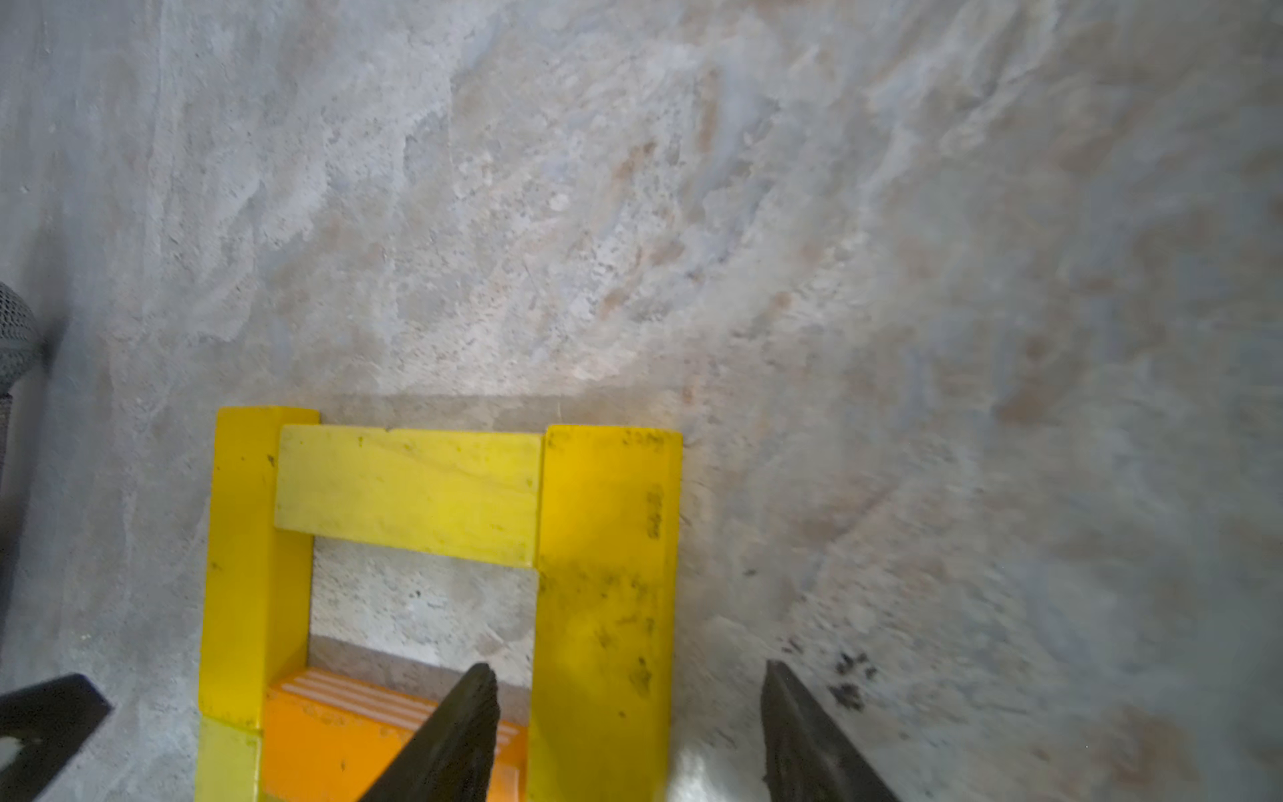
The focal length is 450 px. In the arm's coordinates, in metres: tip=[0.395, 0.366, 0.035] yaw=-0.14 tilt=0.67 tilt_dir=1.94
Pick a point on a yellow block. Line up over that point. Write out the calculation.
Yellow block: at (605, 576)
Spot straight below the gripper: (628, 677)
Error right in the image ≈ -0.006 m
Error up in the image ≈ 0.019 m
Image right, in the arm's axes = (cos(yaw), sin(yaw)) = (cos(-0.14), sin(-0.14)) = (0.990, -0.140)
Image up, in the arm's axes = (-sin(yaw), cos(yaw)) = (0.140, 0.990)
Move = error right × image right + error up × image up = -0.006 × (0.990, -0.140) + 0.019 × (0.140, 0.990) = (-0.003, 0.020) m
Goal = tip + move = (0.395, 0.366) + (-0.003, 0.020) = (0.392, 0.386) m
Distance to move = √((-0.003)² + 0.020²) = 0.02022 m
Lined up before the move (within 0.02 m)? 0.02022 ≥ 0.02, so no
